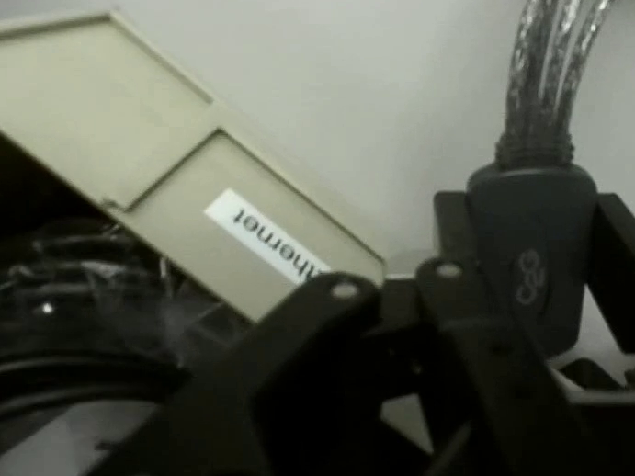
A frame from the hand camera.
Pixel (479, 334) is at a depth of 9.8 cm.
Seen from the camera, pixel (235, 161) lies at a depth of 19.2 cm.
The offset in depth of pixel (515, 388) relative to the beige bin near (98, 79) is -9.8 cm.
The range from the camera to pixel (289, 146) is 23.7 cm.
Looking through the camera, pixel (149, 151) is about 18.1 cm away.
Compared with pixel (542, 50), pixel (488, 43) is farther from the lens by 5.1 cm.
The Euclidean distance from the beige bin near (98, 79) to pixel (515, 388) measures 14.1 cm.
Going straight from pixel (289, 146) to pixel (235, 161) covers 4.8 cm.
